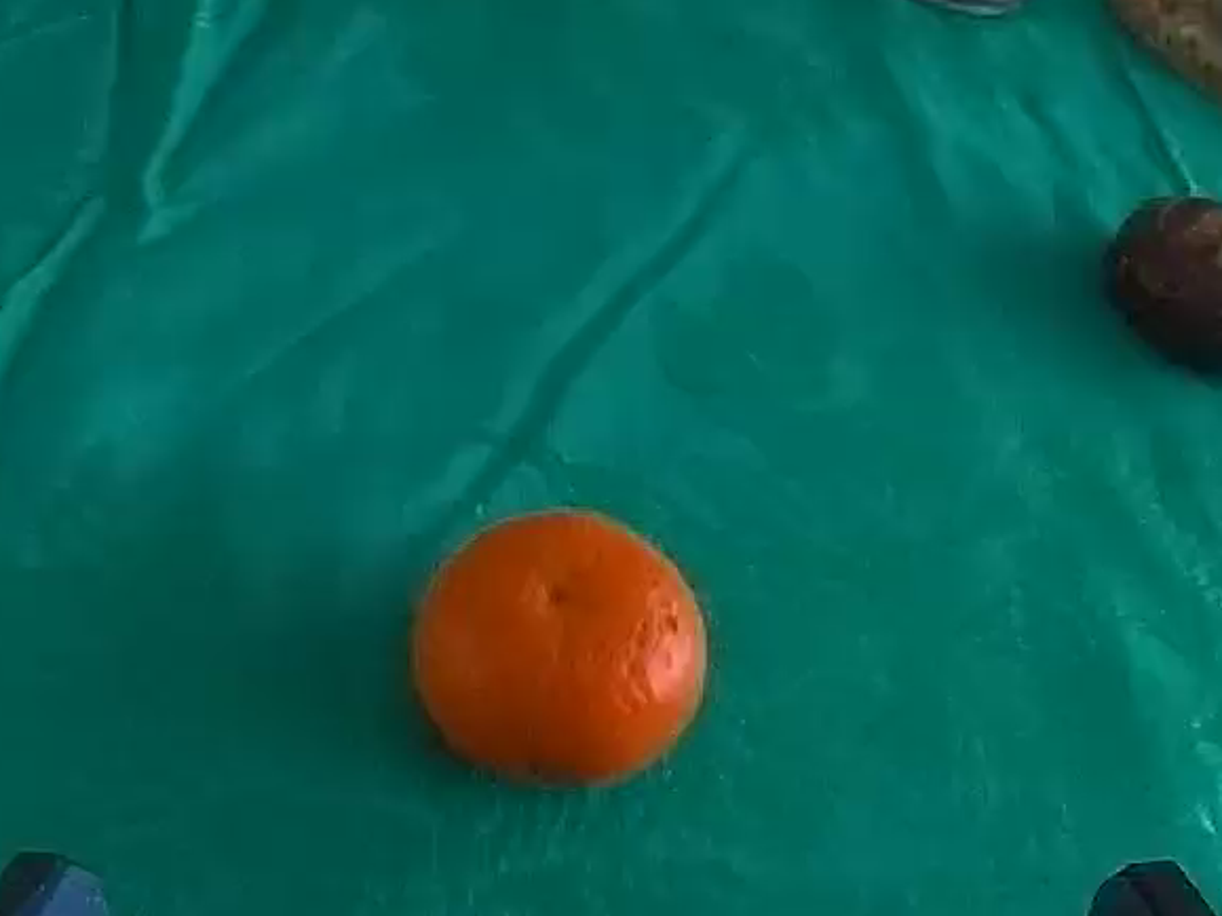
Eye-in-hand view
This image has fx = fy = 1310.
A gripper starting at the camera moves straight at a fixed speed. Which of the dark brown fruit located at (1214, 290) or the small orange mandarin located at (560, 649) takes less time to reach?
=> the small orange mandarin
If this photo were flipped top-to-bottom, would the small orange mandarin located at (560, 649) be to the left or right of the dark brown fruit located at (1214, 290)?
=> left
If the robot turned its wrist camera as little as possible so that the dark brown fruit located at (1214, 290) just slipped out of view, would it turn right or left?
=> left
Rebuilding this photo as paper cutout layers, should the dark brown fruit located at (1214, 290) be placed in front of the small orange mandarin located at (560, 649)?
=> no
